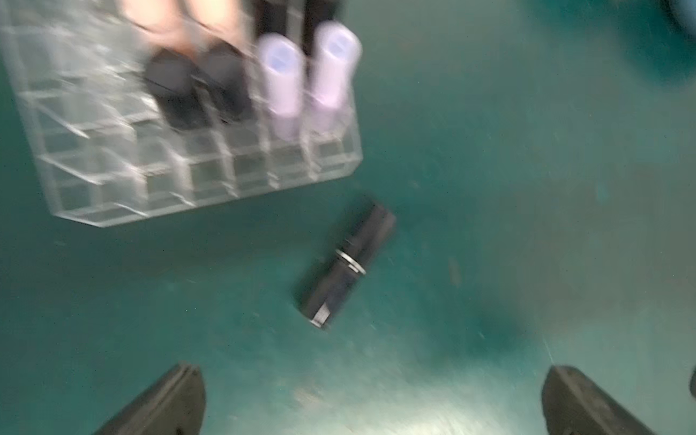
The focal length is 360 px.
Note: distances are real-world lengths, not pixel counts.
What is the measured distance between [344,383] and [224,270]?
92 mm

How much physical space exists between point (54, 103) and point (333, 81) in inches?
6.56

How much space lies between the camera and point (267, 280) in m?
0.217

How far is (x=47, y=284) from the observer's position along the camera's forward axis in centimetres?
20.1

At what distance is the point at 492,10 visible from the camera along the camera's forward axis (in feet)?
0.899

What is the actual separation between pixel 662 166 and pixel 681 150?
2.9 cm

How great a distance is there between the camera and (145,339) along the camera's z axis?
0.205m

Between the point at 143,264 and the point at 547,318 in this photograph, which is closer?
the point at 143,264

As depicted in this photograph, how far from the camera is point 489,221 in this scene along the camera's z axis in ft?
0.813

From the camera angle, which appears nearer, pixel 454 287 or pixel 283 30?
pixel 283 30

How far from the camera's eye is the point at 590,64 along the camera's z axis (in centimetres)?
28.3

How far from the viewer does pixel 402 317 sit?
0.748 feet

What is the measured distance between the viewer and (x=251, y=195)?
221mm

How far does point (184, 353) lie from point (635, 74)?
0.397 meters

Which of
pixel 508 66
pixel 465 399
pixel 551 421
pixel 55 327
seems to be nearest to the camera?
pixel 551 421

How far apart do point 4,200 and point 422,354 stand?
0.244 m

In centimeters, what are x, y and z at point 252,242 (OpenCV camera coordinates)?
(-5.6, 1.3, 21.9)

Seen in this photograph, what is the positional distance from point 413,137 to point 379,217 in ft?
0.203

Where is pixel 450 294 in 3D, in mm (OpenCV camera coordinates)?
(68, 46, 235)

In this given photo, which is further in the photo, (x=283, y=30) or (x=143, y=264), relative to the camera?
(x=143, y=264)

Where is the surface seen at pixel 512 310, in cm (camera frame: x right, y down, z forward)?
(11.1, 5.8, 24.1)

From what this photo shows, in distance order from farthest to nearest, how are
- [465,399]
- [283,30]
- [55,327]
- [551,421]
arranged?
[465,399] > [55,327] > [283,30] > [551,421]

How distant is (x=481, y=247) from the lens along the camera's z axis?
0.800 ft
